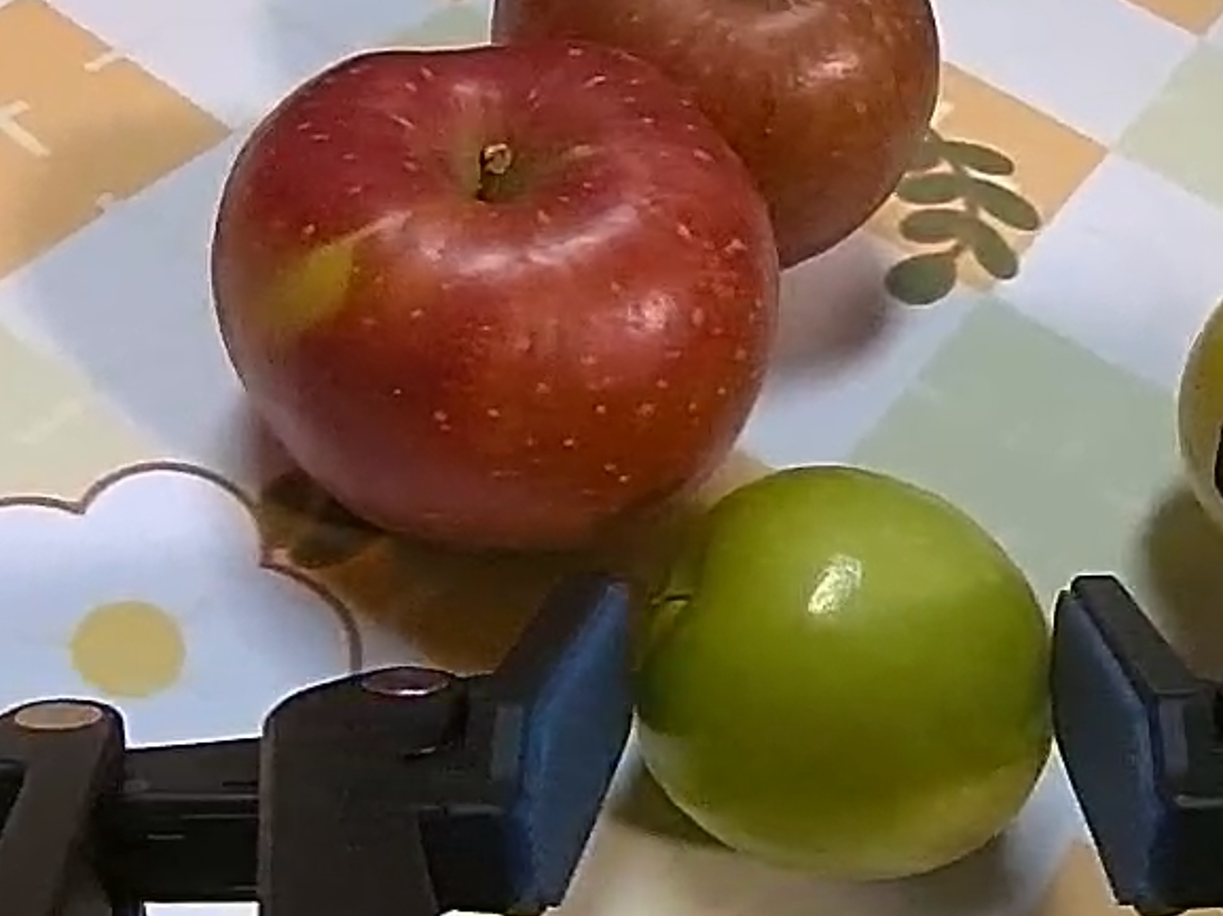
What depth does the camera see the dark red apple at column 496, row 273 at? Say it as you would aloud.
Sixteen centimetres.
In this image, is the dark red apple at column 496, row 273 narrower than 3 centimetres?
Nope.
